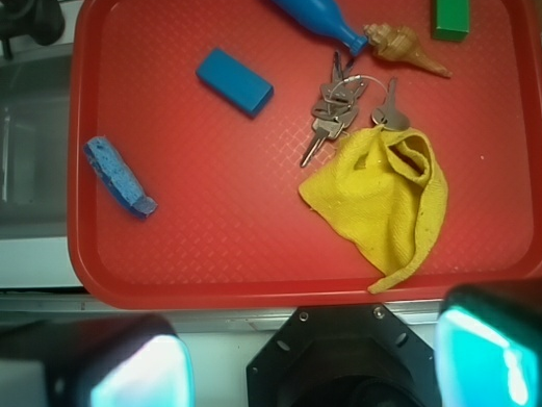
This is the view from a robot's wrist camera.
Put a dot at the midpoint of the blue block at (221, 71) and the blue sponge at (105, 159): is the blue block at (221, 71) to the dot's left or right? right
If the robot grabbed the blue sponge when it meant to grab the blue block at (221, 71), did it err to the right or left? left
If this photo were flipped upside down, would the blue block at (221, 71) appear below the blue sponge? yes
